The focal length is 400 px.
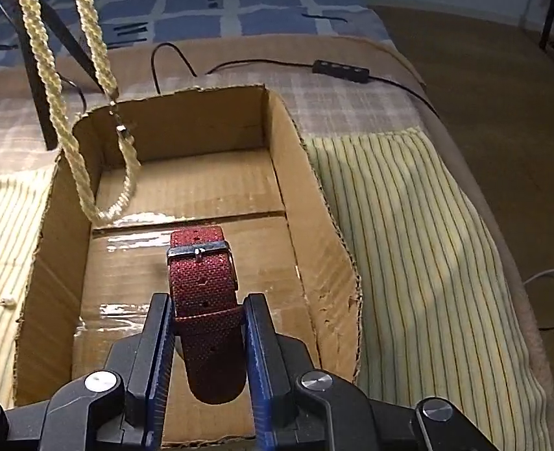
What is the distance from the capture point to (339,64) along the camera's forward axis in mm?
462

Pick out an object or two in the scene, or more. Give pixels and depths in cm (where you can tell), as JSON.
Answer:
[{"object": "red watch strap", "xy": [207, 310], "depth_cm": 10.9}, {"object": "pearl necklace", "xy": [47, 67]}, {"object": "cardboard box", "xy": [321, 187]}]

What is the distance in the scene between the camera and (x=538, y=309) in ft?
2.062

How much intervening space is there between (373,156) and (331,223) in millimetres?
152

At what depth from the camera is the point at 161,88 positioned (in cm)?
43.6

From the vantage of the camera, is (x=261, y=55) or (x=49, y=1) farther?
(x=49, y=1)

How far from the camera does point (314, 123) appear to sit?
1.300 feet

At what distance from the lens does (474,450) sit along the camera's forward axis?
0.062 metres

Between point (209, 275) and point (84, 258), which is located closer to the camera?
point (209, 275)

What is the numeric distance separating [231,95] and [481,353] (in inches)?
10.95

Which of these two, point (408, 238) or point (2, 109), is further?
point (2, 109)

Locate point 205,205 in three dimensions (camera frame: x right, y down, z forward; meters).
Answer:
(-0.056, -0.016, 0.311)

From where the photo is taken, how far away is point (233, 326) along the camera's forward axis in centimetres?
11.0

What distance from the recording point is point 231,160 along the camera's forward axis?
34.4 centimetres

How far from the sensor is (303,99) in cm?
42.4

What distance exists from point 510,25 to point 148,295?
2.074 m

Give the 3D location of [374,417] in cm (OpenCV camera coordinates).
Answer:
(2.2, 4.0, 7.6)

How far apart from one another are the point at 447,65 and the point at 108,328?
1341 mm
